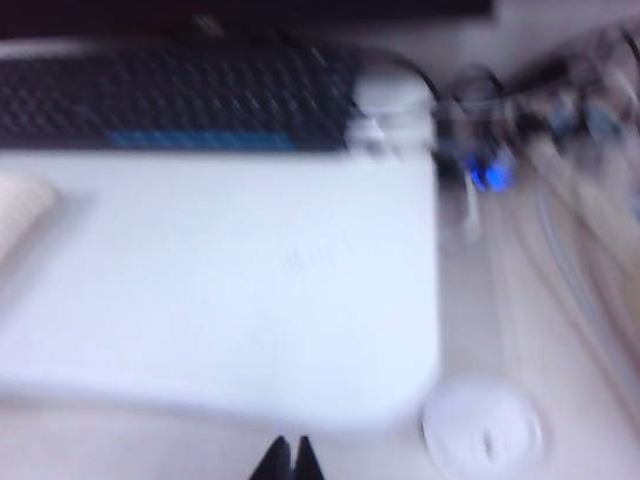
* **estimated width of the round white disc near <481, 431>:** 7.2 cm
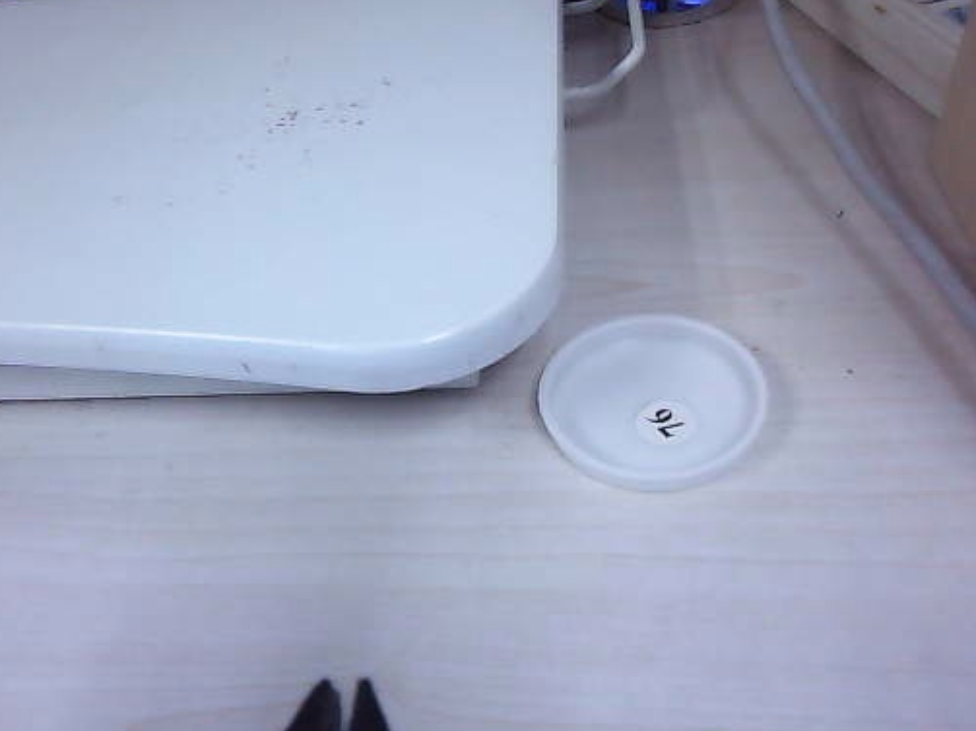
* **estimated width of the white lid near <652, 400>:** 7.0 cm
